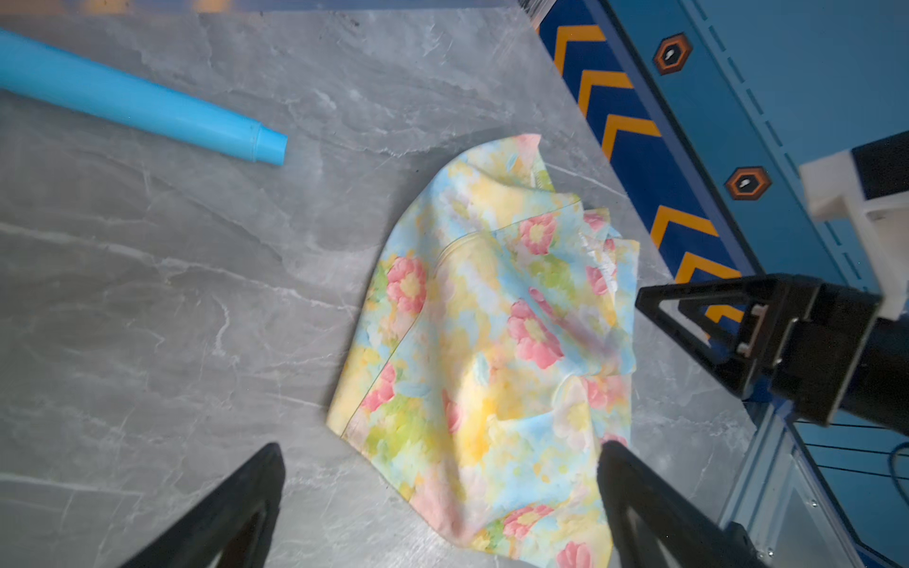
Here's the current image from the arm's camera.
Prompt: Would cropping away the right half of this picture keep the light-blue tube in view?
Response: yes

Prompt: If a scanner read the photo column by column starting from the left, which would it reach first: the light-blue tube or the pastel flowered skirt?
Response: the light-blue tube

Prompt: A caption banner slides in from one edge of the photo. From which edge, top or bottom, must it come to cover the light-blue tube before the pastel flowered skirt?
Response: top

